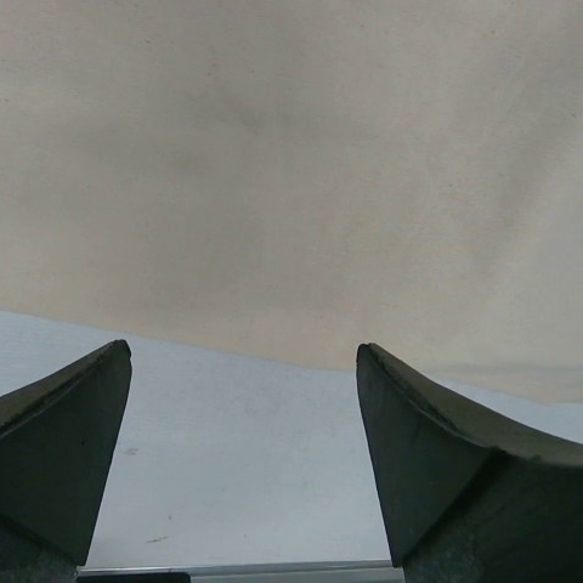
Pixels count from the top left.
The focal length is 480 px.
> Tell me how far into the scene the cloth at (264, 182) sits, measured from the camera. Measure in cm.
23.8 cm, roughly.
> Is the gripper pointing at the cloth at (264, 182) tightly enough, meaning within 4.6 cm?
Yes
